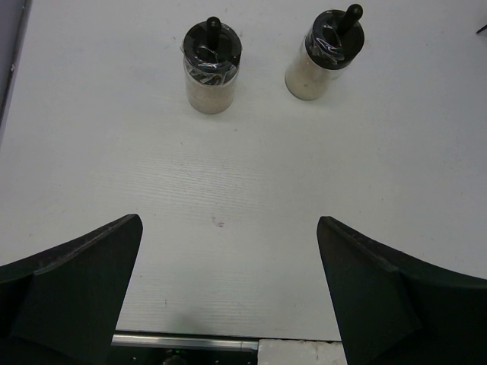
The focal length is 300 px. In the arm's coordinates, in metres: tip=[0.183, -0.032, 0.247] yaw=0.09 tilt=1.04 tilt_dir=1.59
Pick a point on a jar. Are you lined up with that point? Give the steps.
Jar: pixel (211, 46)
Spot straight below the gripper: (212, 227)
Offset right in the picture: about -0.008 m
Offset up in the picture: about 0.176 m
Picture right, in the arm's axes = (cos(yaw), sin(yaw)) = (cos(0.09), sin(0.09)) = (0.996, 0.090)
Picture up, in the arm's axes = (-sin(yaw), cos(yaw)) = (-0.090, 0.996)
Move = offset right * picture right + offset up * picture up = -0.008 * (0.996, 0.090) + 0.176 * (-0.090, 0.996) = (-0.024, 0.175) m
New position = tip + move = (0.183, -0.032) + (-0.024, 0.175) = (0.159, 0.143) m
Distance to move = sqrt((-0.024)^2 + 0.175^2) = 0.177 m
Lined up (within 0.02 m)? 0.177 >= 0.02, so no
